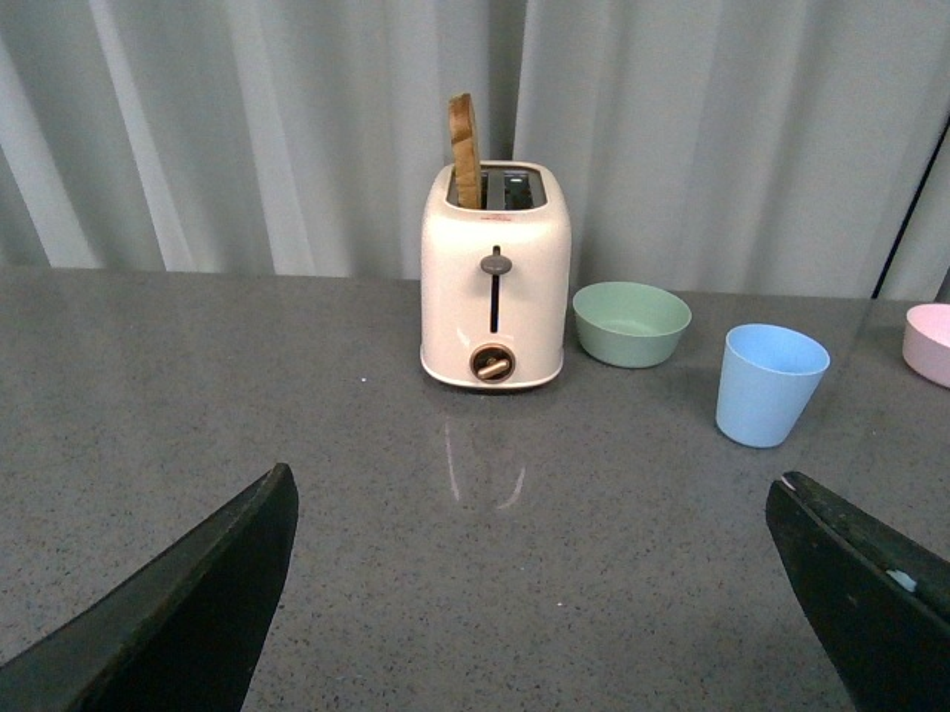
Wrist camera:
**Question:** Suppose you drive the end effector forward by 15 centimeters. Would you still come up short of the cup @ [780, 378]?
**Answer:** yes

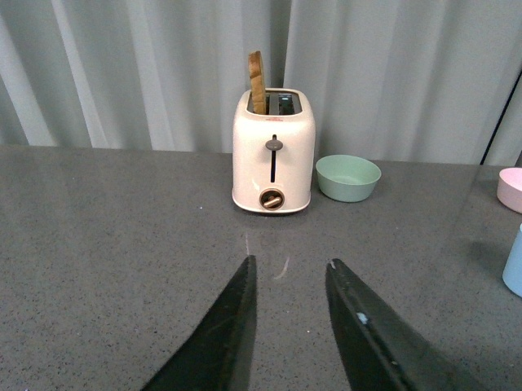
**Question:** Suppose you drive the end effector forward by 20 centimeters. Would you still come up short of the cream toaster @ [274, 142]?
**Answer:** yes

